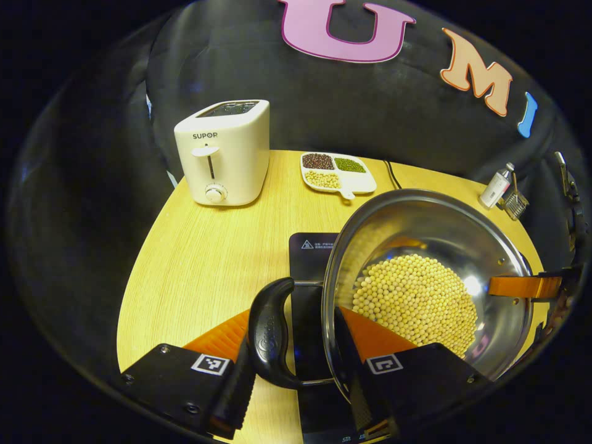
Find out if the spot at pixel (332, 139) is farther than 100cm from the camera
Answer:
Nope
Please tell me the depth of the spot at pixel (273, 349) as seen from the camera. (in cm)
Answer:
8.0cm
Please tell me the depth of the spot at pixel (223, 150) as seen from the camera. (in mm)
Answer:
236mm
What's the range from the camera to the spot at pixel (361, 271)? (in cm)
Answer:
18.1cm
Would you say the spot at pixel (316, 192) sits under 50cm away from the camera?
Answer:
Yep
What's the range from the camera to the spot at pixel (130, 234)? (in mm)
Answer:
426mm
